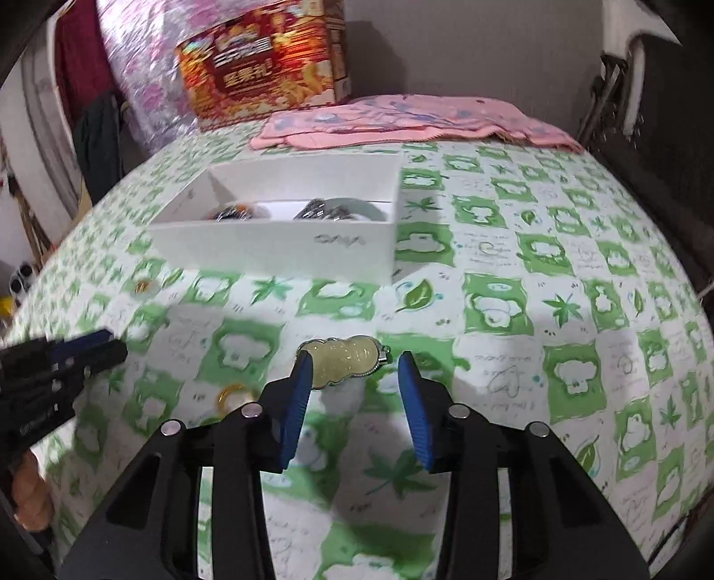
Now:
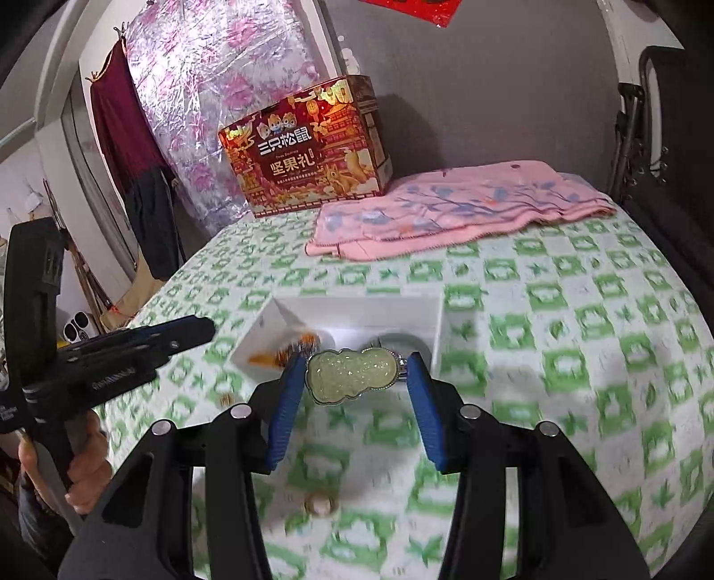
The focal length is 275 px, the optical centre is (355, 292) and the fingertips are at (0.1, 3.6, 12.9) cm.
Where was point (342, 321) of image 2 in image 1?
[283, 193]
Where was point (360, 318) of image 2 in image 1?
[303, 189]
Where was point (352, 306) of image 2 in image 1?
[294, 174]
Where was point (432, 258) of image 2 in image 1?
[386, 148]
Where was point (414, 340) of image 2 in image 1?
[365, 205]
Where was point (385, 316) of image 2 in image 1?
[332, 185]
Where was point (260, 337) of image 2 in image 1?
[188, 212]
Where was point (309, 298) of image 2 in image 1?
[246, 164]
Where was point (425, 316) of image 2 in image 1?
[378, 180]
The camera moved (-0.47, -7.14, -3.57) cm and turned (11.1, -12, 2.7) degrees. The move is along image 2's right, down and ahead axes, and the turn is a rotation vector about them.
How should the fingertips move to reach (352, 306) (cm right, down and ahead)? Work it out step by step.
In image 1: (294, 174)
Lens distortion: too large to triangulate
Depth ≈ 26.7 cm
Right of the camera = (x - centre x) * depth / focal length = (352 - 355) * 26.7 / 275 = -0.3 cm
Down from the camera = (y - centre y) * depth / focal length = (306 - 292) * 26.7 / 275 = 1.4 cm
Offset = (right, down, depth) - fingertips = (-0.3, 1.4, 26.7) - (0.1, 3.6, 12.9) = (-0.4, -2.2, 13.8) cm
Between the fingers? no
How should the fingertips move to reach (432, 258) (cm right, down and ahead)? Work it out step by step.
In image 1: (386, 148)
Lens distortion: too large to triangulate
Depth ≈ 34.3 cm
Right of the camera ≈ 10.0 cm
Down from the camera ≈ -4.4 cm
Offset = (right, down, depth) - fingertips = (10.0, -4.4, 34.3) - (0.1, 3.6, 12.9) = (9.9, -8.0, 21.4) cm
Between the fingers? no
